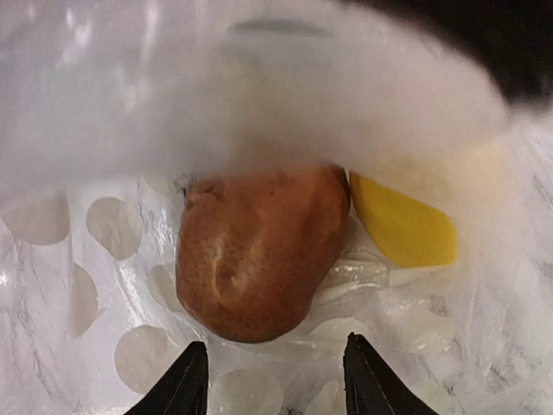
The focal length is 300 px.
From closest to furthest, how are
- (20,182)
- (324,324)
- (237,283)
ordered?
(237,283) → (324,324) → (20,182)

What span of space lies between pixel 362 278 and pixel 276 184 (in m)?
0.062

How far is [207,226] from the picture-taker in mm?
115

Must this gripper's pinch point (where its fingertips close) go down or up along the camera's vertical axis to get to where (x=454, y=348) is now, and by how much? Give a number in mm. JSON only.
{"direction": "down", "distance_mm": 19}

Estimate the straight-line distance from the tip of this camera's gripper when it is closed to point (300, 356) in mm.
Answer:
34

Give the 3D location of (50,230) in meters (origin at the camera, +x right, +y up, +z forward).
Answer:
(-0.142, -0.016, 0.157)

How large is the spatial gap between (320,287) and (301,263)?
30 millimetres

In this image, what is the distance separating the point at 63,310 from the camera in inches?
5.32

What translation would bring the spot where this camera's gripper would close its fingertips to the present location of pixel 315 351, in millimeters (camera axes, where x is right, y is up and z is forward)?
(20, -14, 28)

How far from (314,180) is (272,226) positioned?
0.090ft

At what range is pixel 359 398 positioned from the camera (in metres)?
0.078

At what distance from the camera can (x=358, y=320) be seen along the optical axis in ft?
0.415

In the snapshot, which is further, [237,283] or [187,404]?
[237,283]

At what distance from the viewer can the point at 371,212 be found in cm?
13.0

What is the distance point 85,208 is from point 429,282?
0.656 ft

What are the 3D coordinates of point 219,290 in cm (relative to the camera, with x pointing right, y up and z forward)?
(-1.8, -3.1, 10.5)

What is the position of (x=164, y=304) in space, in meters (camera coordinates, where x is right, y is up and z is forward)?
(-0.052, -0.049, 0.135)

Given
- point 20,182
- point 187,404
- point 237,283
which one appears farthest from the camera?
point 20,182

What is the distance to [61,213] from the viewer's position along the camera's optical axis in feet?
0.531

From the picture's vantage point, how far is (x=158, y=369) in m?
0.121

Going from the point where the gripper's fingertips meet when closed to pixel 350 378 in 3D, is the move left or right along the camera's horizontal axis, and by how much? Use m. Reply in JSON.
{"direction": "right", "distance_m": 0.026}

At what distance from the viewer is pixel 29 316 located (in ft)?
0.438

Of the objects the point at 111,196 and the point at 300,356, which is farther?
the point at 111,196

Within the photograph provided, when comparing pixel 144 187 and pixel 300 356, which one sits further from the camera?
pixel 144 187

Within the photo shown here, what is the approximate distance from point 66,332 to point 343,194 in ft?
0.542

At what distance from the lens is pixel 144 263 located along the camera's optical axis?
0.474 ft

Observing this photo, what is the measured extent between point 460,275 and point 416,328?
0.038 m
